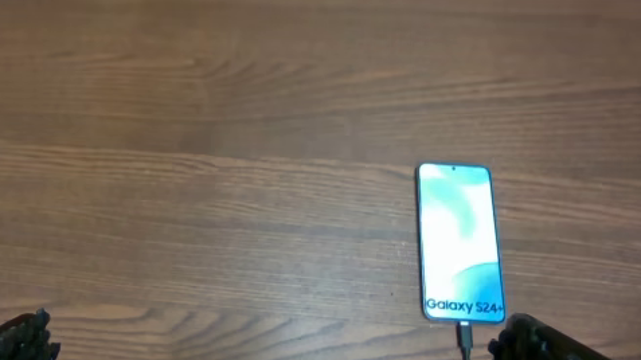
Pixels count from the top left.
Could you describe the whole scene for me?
A phone with a lit, pale blue and white screen lies on a brown wood-grain surface, with a dark cable plugged into its bottom end. Black gripper parts poke in at the two lower corners, and the rest of the surface is bare.
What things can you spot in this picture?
A phone, a cable, black gripper tips and a wooden surface
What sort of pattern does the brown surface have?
It has a streaky wood grain with wavy darker lines running mostly from side to side.
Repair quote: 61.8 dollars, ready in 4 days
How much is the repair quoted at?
61.8 dollars
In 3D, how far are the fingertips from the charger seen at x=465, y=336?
37.7 cm away.
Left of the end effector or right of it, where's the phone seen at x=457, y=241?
Right.
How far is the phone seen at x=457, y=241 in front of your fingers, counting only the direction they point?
It's 29.3 cm.
